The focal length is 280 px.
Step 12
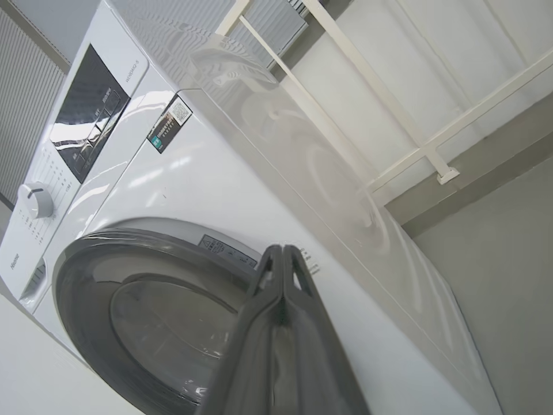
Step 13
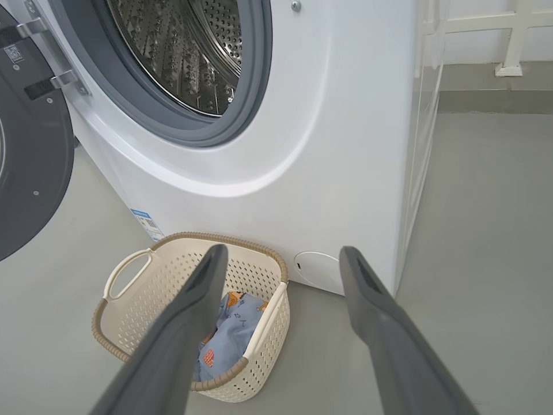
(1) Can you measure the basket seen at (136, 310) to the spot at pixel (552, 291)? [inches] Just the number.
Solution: 25.9
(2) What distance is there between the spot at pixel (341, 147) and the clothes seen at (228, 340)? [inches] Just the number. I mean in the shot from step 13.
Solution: 11.3
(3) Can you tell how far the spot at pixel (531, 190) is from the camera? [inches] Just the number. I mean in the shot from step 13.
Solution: 22.8
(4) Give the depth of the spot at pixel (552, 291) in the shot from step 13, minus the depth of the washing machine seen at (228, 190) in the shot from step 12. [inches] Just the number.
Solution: 3.9
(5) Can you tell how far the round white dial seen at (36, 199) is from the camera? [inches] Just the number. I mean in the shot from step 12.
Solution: 16.0
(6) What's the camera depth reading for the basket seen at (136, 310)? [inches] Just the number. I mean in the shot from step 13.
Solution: 19.1
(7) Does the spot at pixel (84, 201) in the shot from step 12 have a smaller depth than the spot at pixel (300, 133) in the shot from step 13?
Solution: no
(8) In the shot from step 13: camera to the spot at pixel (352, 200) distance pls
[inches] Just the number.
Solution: 12.8
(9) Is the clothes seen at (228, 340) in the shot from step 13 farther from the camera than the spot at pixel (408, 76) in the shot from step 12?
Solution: no
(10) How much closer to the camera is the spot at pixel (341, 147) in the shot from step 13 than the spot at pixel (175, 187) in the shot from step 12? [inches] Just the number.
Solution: 2.0
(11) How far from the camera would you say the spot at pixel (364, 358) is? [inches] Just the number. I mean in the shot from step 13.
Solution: 16.5
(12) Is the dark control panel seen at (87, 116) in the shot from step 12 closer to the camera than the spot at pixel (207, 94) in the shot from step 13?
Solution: yes
